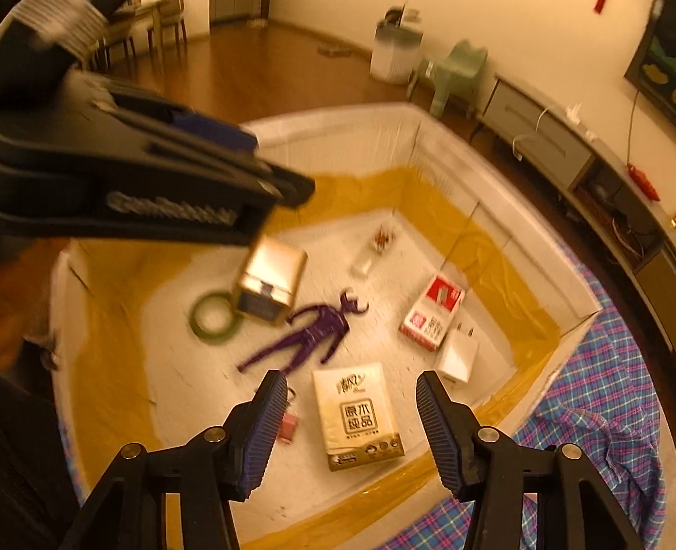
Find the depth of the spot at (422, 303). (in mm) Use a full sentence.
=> The range from the camera to the spot at (422, 303) is 257mm.
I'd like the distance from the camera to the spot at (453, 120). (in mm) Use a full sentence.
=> Along the camera's viewing axis, the spot at (453, 120) is 1588mm out.
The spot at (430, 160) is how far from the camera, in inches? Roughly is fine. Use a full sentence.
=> The spot at (430, 160) has a depth from the camera of 10in.
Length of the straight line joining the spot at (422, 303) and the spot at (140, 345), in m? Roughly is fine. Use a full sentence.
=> As the crow flies, the spot at (422, 303) to the spot at (140, 345) is 0.25m.
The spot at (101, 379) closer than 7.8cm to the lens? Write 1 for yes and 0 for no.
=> 0
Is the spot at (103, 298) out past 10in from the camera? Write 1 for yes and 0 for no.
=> 0
